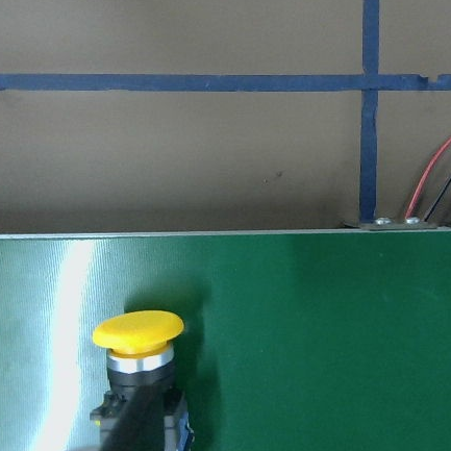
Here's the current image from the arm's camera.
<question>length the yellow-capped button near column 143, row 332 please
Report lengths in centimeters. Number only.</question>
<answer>4.0</answer>
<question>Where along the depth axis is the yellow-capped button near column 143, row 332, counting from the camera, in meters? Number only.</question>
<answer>0.217</answer>
